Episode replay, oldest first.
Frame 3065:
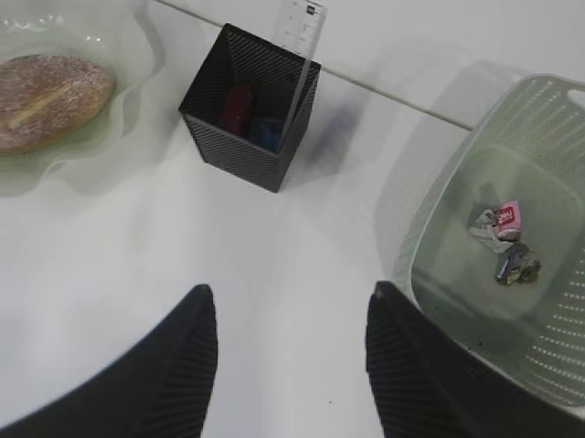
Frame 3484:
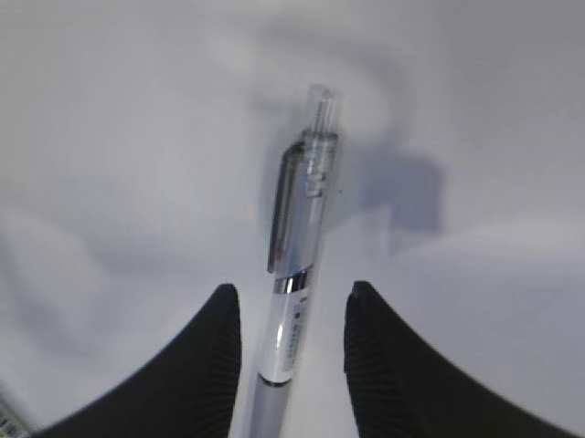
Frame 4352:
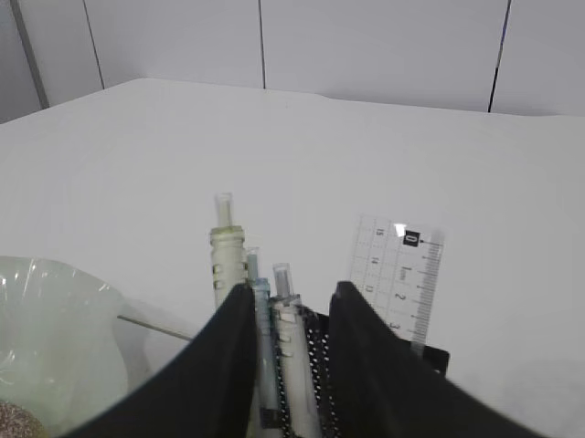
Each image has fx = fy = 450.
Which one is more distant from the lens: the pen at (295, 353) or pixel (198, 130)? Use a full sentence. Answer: Of the pair the pen at (295, 353) and pixel (198, 130), the one farther out is pixel (198, 130).
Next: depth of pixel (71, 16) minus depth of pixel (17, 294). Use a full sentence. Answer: Subtracting the depth of pixel (17, 294) from that of pixel (71, 16) gives 26.7 inches.
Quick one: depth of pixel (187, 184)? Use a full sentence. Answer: The picture puts pixel (187, 184) at a depth of 19.9 inches.
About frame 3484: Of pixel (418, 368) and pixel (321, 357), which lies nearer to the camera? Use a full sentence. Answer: Between pixel (418, 368) and pixel (321, 357), the lens is nearest to pixel (418, 368).
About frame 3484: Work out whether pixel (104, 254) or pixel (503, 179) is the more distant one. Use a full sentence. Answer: Of the pair pixel (104, 254) and pixel (503, 179), the one farther out is pixel (104, 254).
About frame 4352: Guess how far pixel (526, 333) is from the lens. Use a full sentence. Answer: In camera coordinates, pixel (526, 333) has a depth of 11.5 inches.
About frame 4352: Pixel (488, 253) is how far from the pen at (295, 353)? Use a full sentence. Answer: In the real scene, the pen at (295, 353) and pixel (488, 253) are separated by 10.6 inches, point to point.
